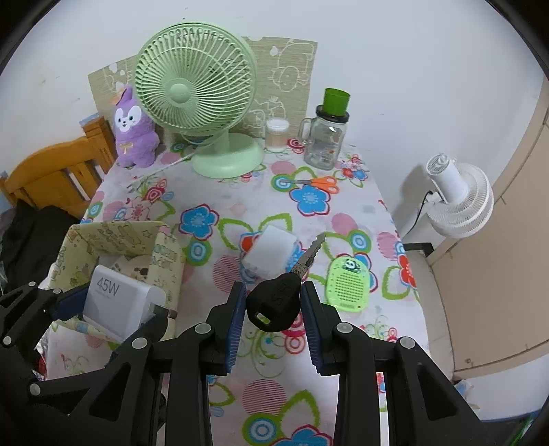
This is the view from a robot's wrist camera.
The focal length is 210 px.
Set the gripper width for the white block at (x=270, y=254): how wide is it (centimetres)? 5.7 cm
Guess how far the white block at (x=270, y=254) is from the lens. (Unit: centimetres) 30.7 cm
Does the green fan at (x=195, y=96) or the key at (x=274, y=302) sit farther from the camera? The green fan
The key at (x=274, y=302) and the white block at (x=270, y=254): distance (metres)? 0.191 m
